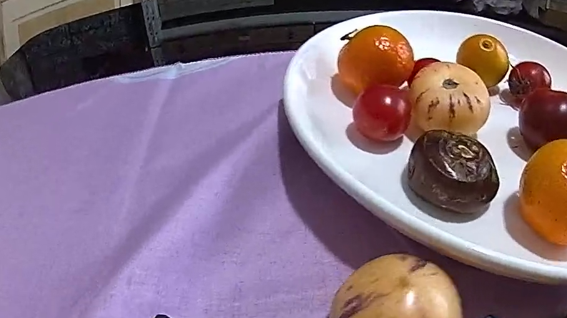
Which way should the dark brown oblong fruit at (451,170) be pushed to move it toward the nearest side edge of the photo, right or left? right
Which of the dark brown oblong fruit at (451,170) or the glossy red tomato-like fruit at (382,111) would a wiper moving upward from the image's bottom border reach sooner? the dark brown oblong fruit
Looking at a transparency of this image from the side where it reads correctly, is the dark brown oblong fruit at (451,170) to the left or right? right
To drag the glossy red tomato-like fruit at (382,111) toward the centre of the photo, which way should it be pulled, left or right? left
